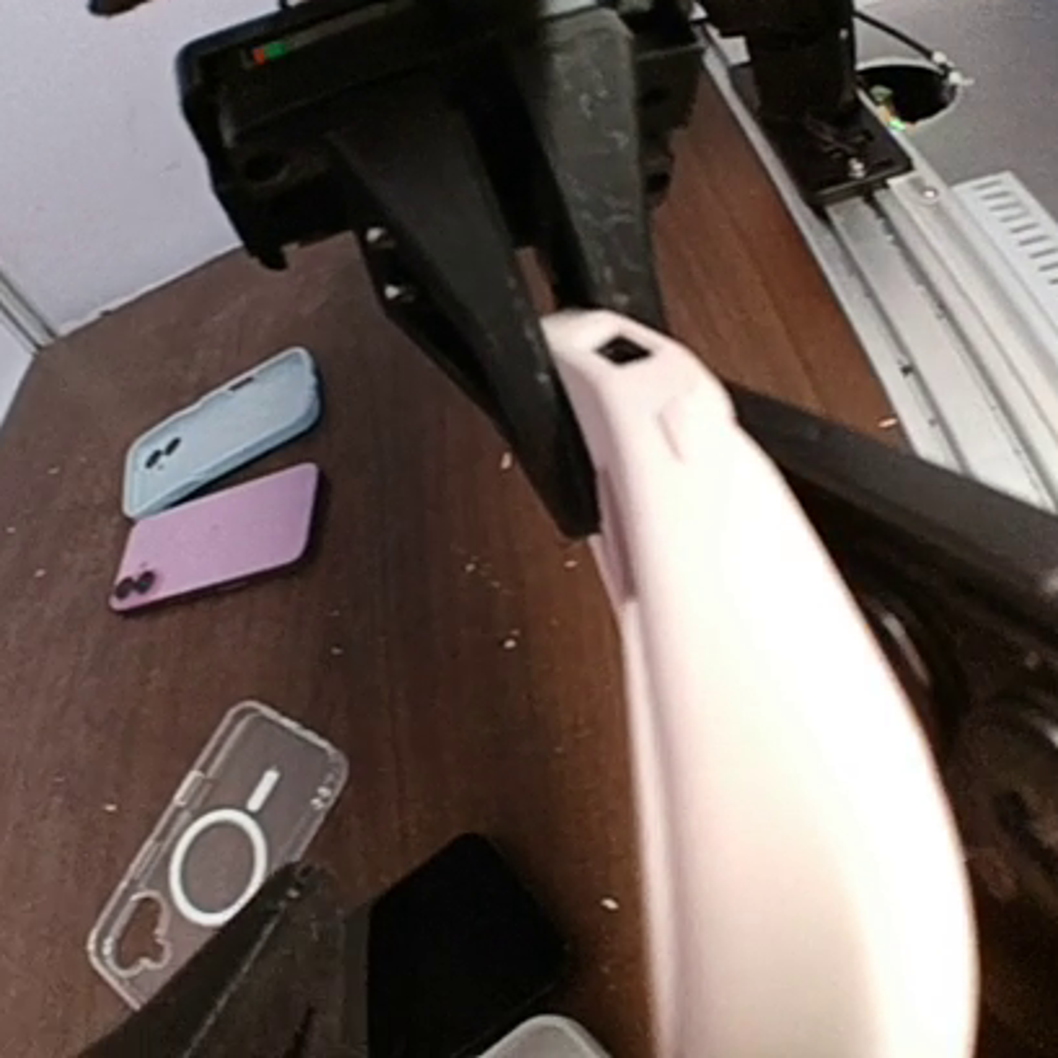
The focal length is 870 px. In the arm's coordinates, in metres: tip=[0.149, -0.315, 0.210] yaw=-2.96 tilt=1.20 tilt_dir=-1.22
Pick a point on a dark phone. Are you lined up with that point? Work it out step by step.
Dark phone: at (466, 953)
Going straight down, the gripper lands at: (800, 1028)
Error right in the image ≈ -0.115 m
Error up in the image ≈ 0.034 m
Image right, in the arm's axes = (cos(yaw), sin(yaw)) = (cos(-2.96), sin(-2.96)) = (-0.984, -0.181)
Image up, in the arm's axes = (-sin(yaw), cos(yaw)) = (0.181, -0.984)
Move = error right × image right + error up × image up = -0.115 × (-0.984, -0.181) + 0.034 × (0.181, -0.984) = (0.119, -0.013) m
Target = tip + move = (0.149, -0.315) + (0.119, -0.013) = (0.268, -0.328) m
Length of the move = √(0.119² + (-0.013)²) = 0.120 m
Lined up (within 0.02 m)? 0.120 ≥ 0.02, so no
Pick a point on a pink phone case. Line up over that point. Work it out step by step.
Pink phone case: at (236, 534)
Going straight down, the gripper lands at: (800, 1028)
Error right in the image ≈ -0.273 m
Error up in the image ≈ 0.260 m
Image right, in the arm's axes = (cos(yaw), sin(yaw)) = (cos(-2.96), sin(-2.96)) = (-0.984, -0.181)
Image up, in the arm's axes = (-sin(yaw), cos(yaw)) = (0.181, -0.984)
Move = error right × image right + error up × image up = -0.273 × (-0.984, -0.181) + 0.260 × (0.181, -0.984) = (0.316, -0.206) m
Target = tip + move = (0.149, -0.315) + (0.316, -0.206) = (0.465, -0.521) m
Length of the move = √(0.316² + (-0.206)²) = 0.377 m
Lined up before moving (within 0.02 m)? 0.377 ≥ 0.02, so no
